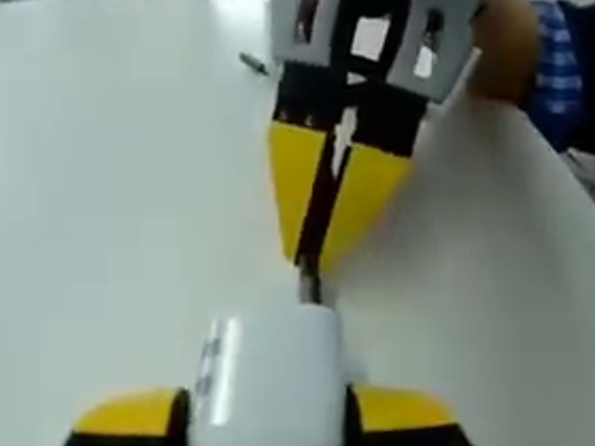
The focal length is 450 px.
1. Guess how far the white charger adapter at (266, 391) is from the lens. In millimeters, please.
93
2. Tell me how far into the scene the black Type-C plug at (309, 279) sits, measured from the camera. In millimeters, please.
159
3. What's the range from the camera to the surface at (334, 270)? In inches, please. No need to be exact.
7
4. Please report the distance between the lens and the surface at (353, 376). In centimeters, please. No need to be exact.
14
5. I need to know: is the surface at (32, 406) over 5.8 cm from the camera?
Yes.
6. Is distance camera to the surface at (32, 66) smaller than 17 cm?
No.
